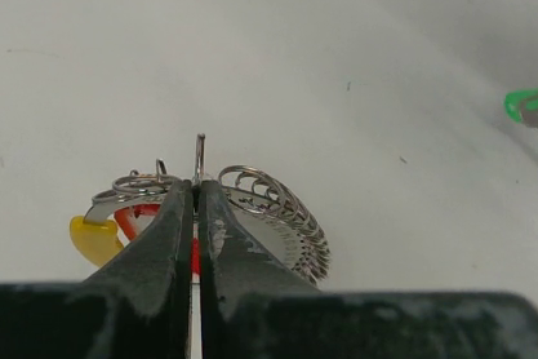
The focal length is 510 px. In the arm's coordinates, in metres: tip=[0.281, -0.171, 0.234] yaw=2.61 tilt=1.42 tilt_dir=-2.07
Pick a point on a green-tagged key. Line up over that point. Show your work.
Green-tagged key: pixel (536, 107)
Going straight down, the gripper lands at: (257, 321)
Error right in the picture ≈ 0.185 m
Error up in the picture ≈ 0.109 m
Picture right, in the arm's axes = (cos(yaw), sin(yaw)) = (cos(2.61), sin(2.61)) = (-0.862, 0.507)
Picture up, in the arm's axes = (-sin(yaw), cos(yaw)) = (-0.507, -0.862)
Move = error right * picture right + error up * picture up = 0.185 * (-0.862, 0.507) + 0.109 * (-0.507, -0.862) = (-0.215, 0.000) m
Target = tip + move = (0.281, -0.171) + (-0.215, 0.000) = (0.066, -0.171) m
Distance to move = sqrt((-0.215)^2 + 0.000^2) = 0.215 m
Lined up to begin with (within 0.02 m)? 0.215 >= 0.02, so no
